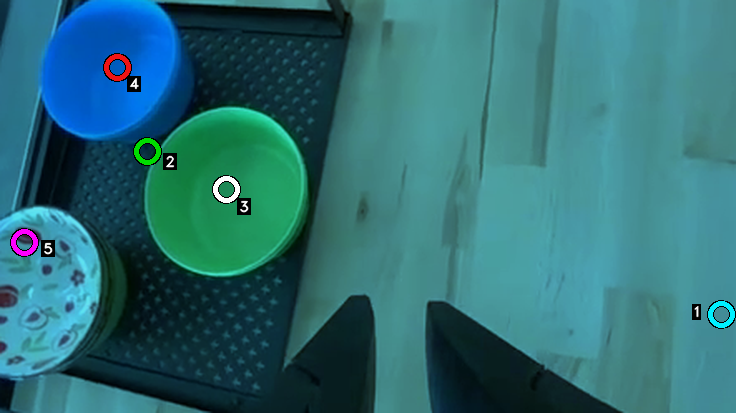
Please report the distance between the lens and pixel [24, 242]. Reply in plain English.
Pixel [24, 242] appears at a camera distance of 40.0 cm.
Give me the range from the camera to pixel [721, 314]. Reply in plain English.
The z-distance from the camera to pixel [721, 314] is 34.4 cm.
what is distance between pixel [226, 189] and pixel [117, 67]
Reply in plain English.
Measured point to point, pixel [226, 189] and pixel [117, 67] are 15.4 cm apart.
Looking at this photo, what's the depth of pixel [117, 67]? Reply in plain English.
The scene depth at pixel [117, 67] is 45.6 cm.
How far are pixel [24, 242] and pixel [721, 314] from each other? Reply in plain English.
The straight-line distance between pixel [24, 242] and pixel [721, 314] is 49.3 cm.
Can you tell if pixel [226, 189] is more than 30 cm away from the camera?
Yes
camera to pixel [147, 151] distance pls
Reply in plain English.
From where the picture was taken, pixel [147, 151] is about 44.9 cm away.
